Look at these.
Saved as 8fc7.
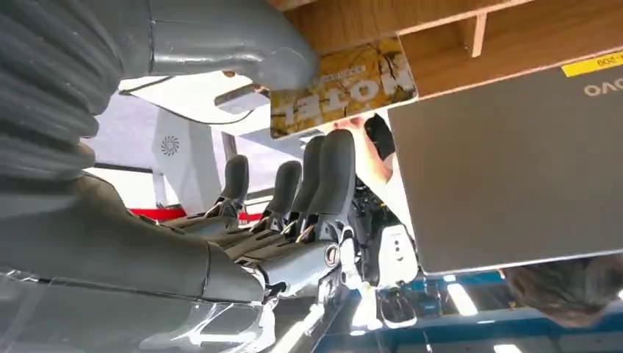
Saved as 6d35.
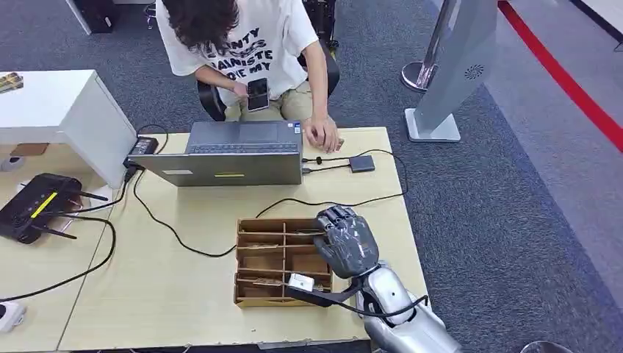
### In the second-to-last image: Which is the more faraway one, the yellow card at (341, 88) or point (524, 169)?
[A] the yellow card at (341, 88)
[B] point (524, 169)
[B]

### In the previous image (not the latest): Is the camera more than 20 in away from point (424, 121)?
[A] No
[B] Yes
[A]

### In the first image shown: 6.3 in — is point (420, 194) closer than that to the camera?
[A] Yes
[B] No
[B]

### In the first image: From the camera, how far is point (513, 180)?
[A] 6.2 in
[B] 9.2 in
[B]

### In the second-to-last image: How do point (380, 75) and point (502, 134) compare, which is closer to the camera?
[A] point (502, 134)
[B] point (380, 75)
[B]

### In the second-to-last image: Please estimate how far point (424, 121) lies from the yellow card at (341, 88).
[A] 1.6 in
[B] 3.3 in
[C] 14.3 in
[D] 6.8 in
[D]

